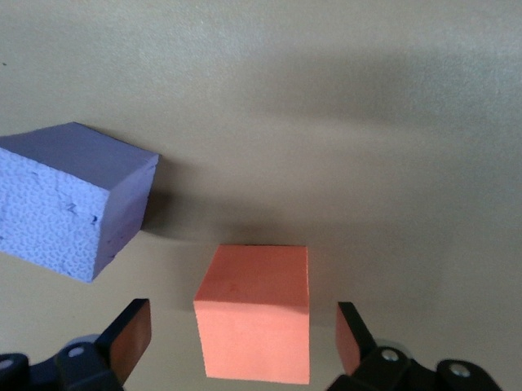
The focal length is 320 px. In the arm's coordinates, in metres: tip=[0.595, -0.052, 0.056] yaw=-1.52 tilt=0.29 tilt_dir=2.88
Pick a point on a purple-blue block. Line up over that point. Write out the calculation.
Purple-blue block: at (75, 183)
Spot straight below the gripper: (244, 314)
Gap right in the picture ≈ -0.074 m
Gap up in the picture ≈ 0.074 m
Picture right, in the arm's axes = (cos(yaw), sin(yaw)) = (cos(-1.52), sin(-1.52)) = (0.051, -0.999)
Picture up, in the arm's axes = (-sin(yaw), cos(yaw)) = (0.999, 0.051)
Move = gap right · picture right + gap up · picture up = -0.074 · (0.051, -0.999) + 0.074 · (0.999, 0.051) = (0.070, 0.078) m
New position = tip + move = (0.595, -0.052) + (0.070, 0.078) = (0.665, 0.026) m
Length of the move = √(0.070² + 0.078²) = 0.105 m
Lined up before the move (within 0.02 m)? 0.105 ≥ 0.02, so no
